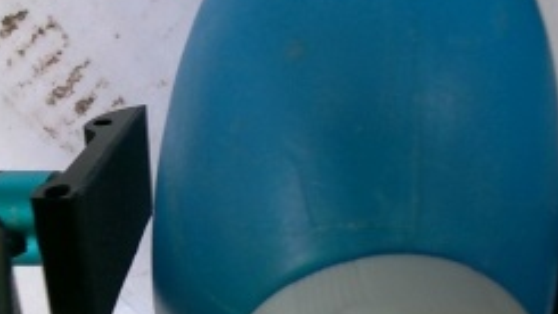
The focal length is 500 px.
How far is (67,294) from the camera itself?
8.1 centimetres

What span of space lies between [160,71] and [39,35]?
5.3 centimetres

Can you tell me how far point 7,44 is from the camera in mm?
203

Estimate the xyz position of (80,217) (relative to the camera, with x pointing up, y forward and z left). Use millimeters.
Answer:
(-9, 77, 31)

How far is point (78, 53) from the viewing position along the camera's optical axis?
207mm

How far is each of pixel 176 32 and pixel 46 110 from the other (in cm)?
6.9

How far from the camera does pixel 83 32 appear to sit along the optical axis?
20.3 centimetres

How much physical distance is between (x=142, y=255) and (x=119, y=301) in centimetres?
3.2

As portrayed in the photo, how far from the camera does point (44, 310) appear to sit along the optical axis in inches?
10.39

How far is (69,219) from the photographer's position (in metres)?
0.076

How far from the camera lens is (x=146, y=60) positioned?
0.689 ft

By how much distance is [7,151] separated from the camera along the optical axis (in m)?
0.223

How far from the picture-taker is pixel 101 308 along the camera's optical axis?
86 millimetres

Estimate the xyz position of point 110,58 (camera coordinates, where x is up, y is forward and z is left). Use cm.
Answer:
(4.3, 20.9, 7.3)

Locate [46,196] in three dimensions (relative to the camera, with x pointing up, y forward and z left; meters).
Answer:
(-0.006, 0.076, 0.036)
